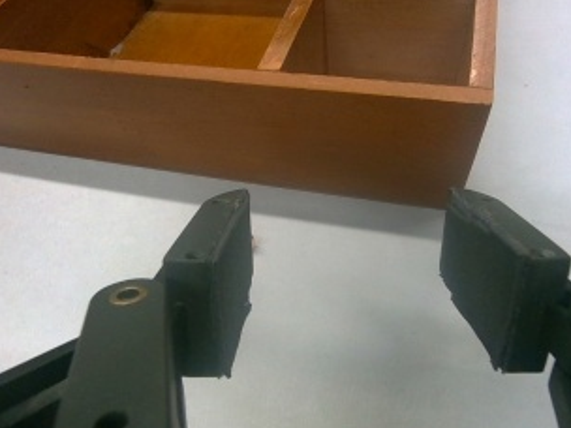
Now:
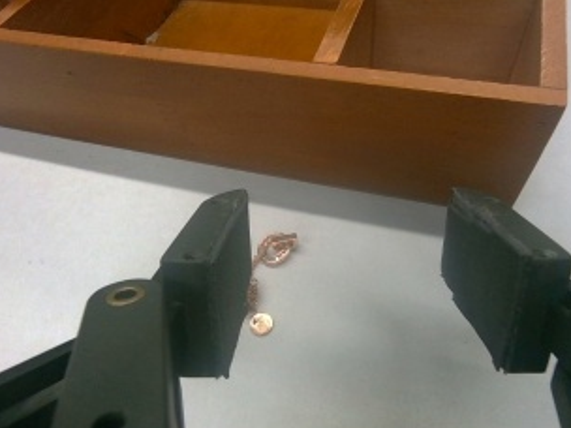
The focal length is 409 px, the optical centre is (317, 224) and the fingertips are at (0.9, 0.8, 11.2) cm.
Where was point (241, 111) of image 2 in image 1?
[194, 119]
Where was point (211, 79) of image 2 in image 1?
[163, 89]
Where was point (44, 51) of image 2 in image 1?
out of view
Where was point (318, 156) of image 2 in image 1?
[272, 160]
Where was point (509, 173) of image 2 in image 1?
[451, 170]
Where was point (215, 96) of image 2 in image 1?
[168, 105]
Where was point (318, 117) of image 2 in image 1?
[267, 122]
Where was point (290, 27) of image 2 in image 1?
[251, 35]
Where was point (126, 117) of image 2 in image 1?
[86, 128]
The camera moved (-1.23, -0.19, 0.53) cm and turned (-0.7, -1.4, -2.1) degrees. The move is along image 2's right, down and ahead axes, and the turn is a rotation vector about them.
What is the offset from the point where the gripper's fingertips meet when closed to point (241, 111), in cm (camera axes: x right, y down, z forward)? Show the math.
Match in image 1: (194, 119)
Lens distortion: small
Corrected for the turn = (194, 119) rotated by (0.7, 1.4, 2.1) degrees = (208, 110)
Parallax in x = 208 - 241 = -33 px
Pixels from centre = 208 - 317 = -109 px
Depth = (focal length · move right - pixels from centre · move ahead) / parallax = (409 · (-1.23) - (-109) · 0.53) / (-33) = (-503.07 - (-57.77)) / (-33) = -445.3 / (-33) = 13.5 cm
Right of the camera = (x - centre x) · depth / focal length = (241 - 317) · 13.5 / 409 = -2.5 cm
Down from the camera = (y - centre y) · depth / focal length = (111 - 224) · 13.5 / 409 = -3.7 cm
Offset = (right, down, depth) - fingertips = (-2.5, -3.7, 13.5) - (0.9, 0.8, 11.2) = (-3.4, -4.5, 2.3) cm
Is that point where the fingertips would close? no
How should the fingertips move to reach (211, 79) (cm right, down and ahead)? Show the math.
Match in image 1: (163, 89)
Lens distortion: small
Corrected for the turn = (163, 89) rotated by (0.7, 1.4, 2.1) degrees = (179, 79)
Parallax in x = 179 - 211 = -32 px
Pixels from centre = 179 - 317 = -138 px
Depth = (focal length · move right - pixels from centre · move ahead) / parallax = (409 · (-1.23) - (-138) · 0.53) / (-32) = (-503.07 - (-73.14)) / (-32) = -429.93 / (-32) = 13.4 cm
Right of the camera = (x - centre x) · depth / focal length = (211 - 317) · 13.4 / 409 = -3.5 cm
Down from the camera = (y - centre y) · depth / focal length = (79 - 224) · 13.4 / 409 = -4.8 cm
Offset = (right, down, depth) - fingertips = (-3.5, -4.8, 13.4) - (0.9, 0.8, 11.2) = (-4.4, -5.6, 2.2) cm
Is that point where the fingertips would close? no
